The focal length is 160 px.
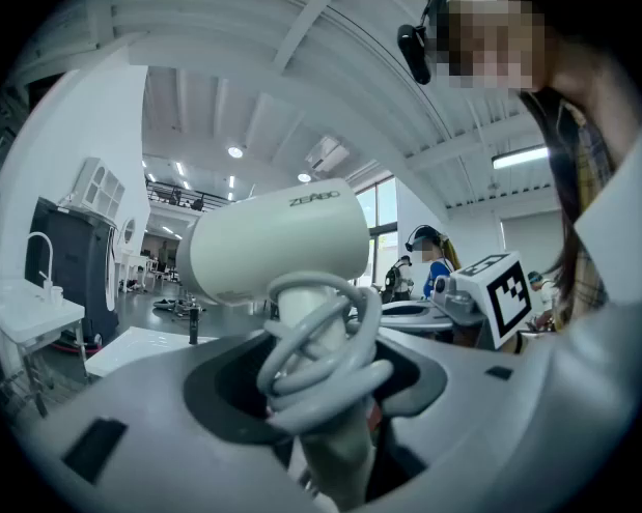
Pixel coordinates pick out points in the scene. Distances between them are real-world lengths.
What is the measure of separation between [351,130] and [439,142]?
1.125 meters

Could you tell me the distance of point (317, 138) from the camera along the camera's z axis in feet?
15.647

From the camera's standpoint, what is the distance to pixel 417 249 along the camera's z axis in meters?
0.999

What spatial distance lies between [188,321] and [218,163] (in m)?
6.624

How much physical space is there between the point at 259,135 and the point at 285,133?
103.7 centimetres

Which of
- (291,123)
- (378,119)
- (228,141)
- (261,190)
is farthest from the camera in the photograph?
(261,190)

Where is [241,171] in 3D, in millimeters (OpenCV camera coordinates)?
(-3562, -3797, 5965)

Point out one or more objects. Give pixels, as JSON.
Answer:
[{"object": "grey cord", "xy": [317, 345]}]

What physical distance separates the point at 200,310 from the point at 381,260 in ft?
14.836

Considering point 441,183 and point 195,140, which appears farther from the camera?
point 195,140

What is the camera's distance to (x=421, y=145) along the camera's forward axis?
1483 millimetres

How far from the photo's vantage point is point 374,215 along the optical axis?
4913mm

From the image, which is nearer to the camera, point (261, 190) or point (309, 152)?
point (309, 152)

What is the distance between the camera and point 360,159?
4.918 m

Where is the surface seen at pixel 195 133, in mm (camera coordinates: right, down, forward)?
(-5186, -5095, 4289)

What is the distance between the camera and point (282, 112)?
3.817m

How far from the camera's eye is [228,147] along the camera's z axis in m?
5.168

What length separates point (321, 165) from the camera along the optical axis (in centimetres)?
548.3
